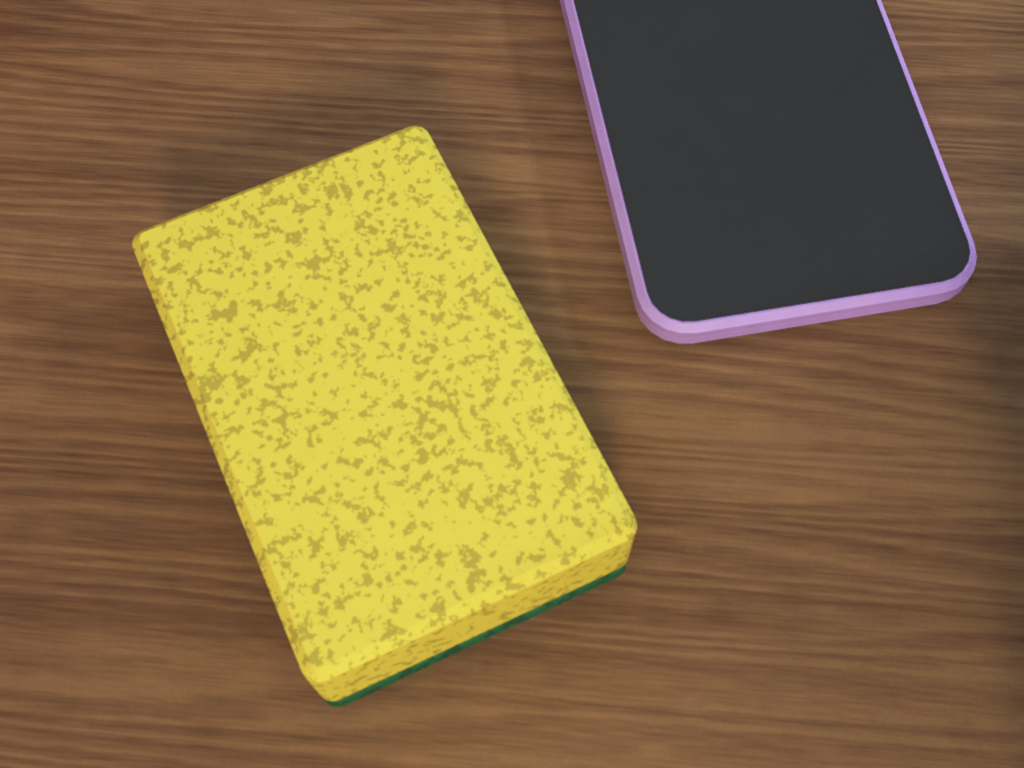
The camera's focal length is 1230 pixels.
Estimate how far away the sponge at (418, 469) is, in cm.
24.9
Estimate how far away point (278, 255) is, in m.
0.245
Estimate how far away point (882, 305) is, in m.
0.266
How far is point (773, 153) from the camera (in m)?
0.278
